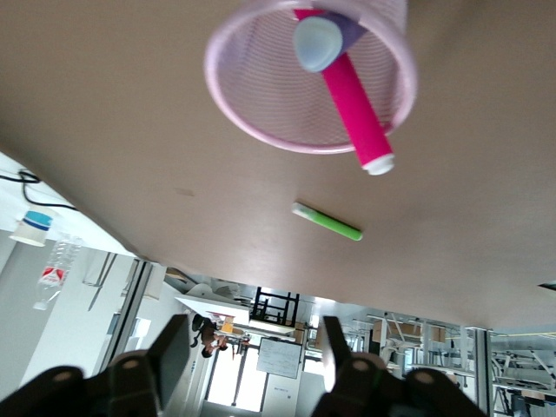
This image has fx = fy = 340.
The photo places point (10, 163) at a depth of 56.0 centimetres.
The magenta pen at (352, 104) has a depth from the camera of 14.2 centimetres.
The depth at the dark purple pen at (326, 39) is 12.0 centimetres.
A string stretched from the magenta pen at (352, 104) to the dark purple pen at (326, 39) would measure 3.1 centimetres.
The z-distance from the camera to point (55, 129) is 42.2 centimetres.
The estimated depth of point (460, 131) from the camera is 28.4 centimetres.
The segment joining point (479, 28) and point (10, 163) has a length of 67.7 centimetres.
